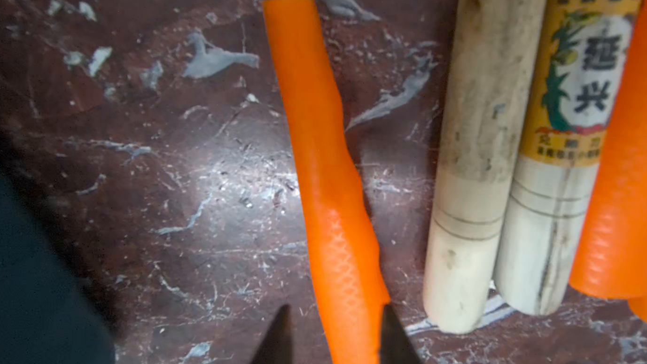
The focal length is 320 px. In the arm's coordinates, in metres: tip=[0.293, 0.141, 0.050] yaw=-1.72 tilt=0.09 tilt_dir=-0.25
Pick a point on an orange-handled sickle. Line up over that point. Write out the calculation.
Orange-handled sickle: pixel (343, 248)
Going straight down, the gripper lands at: (336, 274)
Offset right in the picture ≈ 0.003 m
Offset up in the picture ≈ 0.009 m
Picture right, in the arm's axes = (cos(yaw), sin(yaw)) = (cos(-1.72), sin(-1.72)) = (-0.149, -0.989)
Picture up, in the arm's axes = (-sin(yaw), cos(yaw)) = (0.989, -0.149)
Move = offset right * picture right + offset up * picture up = 0.003 * (-0.149, -0.989) + 0.009 * (0.989, -0.149) = (0.008, -0.004) m
New position = tip + move = (0.293, 0.141) + (0.008, -0.004) = (0.301, 0.137) m
Distance to move = sqrt(0.008^2 + (-0.004)^2) = 0.009 m
Lined up already (within 0.02 m)? 0.009 < 0.02, so yes
